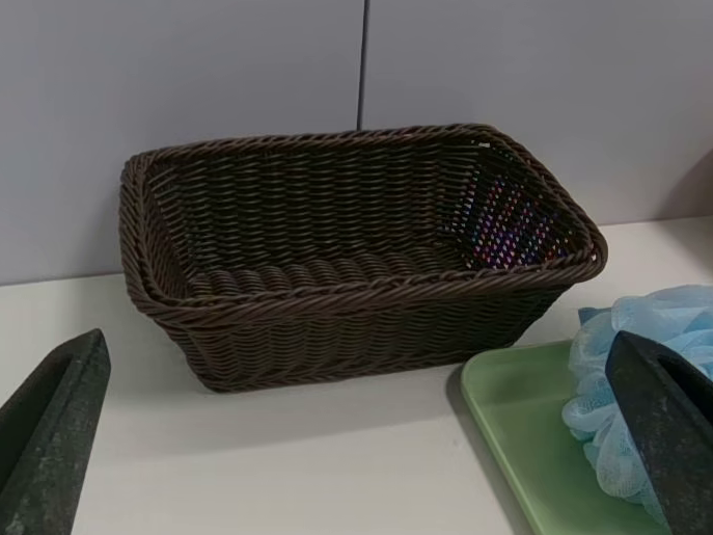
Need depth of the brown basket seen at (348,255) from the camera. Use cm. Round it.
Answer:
Its depth is about 56 cm.
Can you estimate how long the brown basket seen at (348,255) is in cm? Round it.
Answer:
Roughly 29 cm.
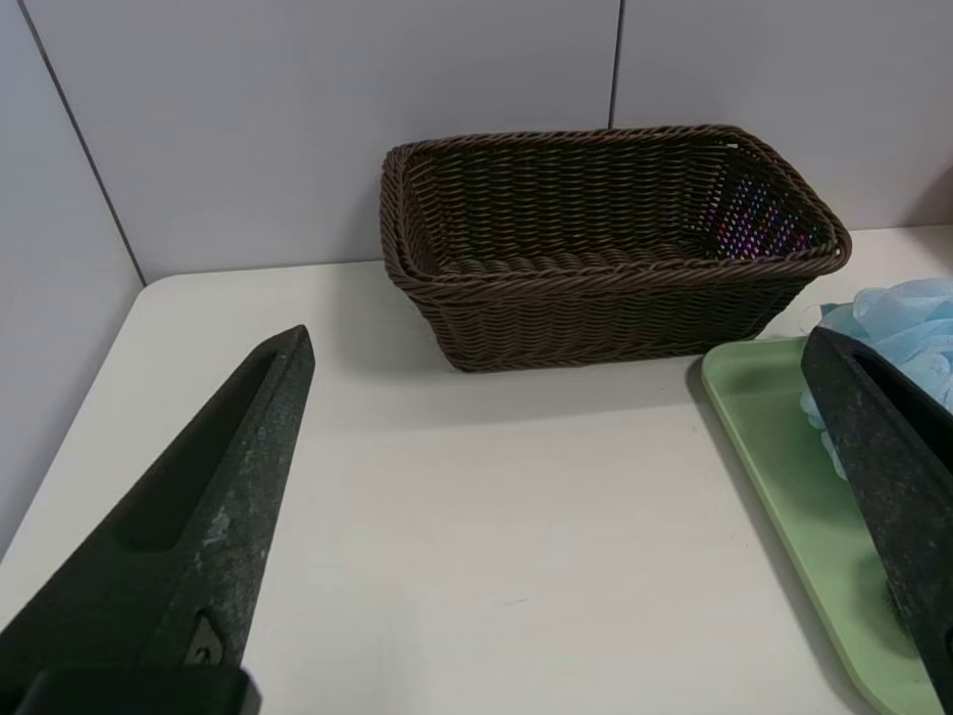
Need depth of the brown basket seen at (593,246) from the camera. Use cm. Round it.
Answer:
Its depth is about 58 cm.
